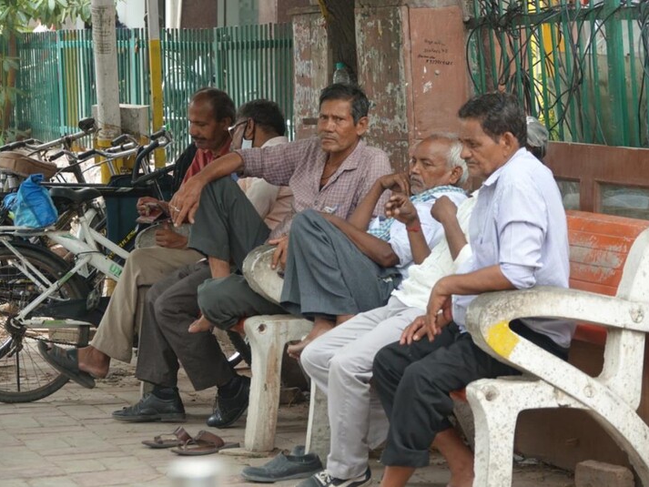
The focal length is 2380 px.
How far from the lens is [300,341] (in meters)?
9.98

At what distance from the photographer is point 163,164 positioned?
707 inches

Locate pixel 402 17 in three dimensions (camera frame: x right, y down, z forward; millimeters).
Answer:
(357, -1031, 10886)

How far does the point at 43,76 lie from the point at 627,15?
23.8 meters

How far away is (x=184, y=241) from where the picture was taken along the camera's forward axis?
12.2m

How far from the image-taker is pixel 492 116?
8.12m

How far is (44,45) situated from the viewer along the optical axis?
32029 millimetres

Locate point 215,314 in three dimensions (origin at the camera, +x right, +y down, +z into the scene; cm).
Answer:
(-48, 31, 1053)

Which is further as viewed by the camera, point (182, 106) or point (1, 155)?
point (182, 106)

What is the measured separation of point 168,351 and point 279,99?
797 centimetres

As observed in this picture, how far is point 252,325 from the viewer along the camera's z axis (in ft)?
33.6

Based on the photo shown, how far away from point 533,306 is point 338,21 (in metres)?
5.74

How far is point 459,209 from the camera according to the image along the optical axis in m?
9.07

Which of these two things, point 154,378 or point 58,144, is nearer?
point 154,378

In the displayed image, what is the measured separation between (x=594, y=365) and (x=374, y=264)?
3.42 feet

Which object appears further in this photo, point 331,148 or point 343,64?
point 343,64

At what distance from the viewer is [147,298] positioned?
1174 centimetres

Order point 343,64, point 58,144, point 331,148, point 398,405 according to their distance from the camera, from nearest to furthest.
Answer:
1. point 398,405
2. point 331,148
3. point 343,64
4. point 58,144

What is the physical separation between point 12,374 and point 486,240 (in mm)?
6159

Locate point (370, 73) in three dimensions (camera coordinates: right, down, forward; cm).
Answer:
(22, -83, 1169)

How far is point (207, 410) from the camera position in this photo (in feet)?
40.6

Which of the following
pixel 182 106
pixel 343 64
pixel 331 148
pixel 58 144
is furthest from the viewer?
pixel 182 106

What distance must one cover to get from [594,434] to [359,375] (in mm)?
1014
